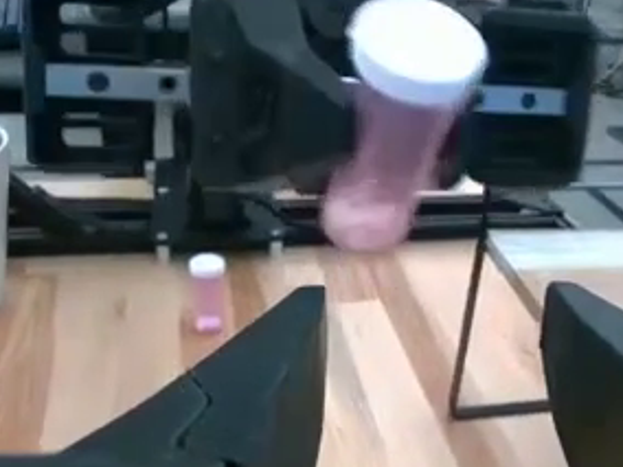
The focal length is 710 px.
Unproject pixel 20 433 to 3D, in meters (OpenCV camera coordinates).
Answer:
(-0.186, 0.128, 0.481)

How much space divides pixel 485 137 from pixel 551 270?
199 millimetres

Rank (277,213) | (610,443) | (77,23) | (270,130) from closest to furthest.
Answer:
(610,443) < (270,130) < (77,23) < (277,213)

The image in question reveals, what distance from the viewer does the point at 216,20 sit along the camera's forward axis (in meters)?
0.193

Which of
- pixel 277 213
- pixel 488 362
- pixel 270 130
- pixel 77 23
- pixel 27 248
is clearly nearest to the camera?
pixel 270 130

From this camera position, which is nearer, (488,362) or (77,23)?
(77,23)

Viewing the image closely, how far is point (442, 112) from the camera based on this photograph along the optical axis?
138 mm

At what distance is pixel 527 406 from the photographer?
520mm

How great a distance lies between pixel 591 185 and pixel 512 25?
3217mm

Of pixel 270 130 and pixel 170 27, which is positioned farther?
pixel 170 27

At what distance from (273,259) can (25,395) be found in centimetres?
26.2

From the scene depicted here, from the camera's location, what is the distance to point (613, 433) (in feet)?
0.262

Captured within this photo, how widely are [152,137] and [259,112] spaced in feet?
0.156

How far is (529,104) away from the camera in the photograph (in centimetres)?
23.3

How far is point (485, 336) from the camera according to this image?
601 millimetres

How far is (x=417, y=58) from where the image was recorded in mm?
134

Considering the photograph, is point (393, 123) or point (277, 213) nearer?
point (393, 123)

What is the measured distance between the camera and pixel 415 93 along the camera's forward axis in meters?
0.133

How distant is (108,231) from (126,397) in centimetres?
22.2

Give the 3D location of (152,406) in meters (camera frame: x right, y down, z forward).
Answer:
(-0.015, 0.016, 0.070)

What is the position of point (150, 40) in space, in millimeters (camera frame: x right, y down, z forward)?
(-50, -60, 223)

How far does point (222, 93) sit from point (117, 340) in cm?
41.6

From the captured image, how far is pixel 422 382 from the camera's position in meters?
0.543
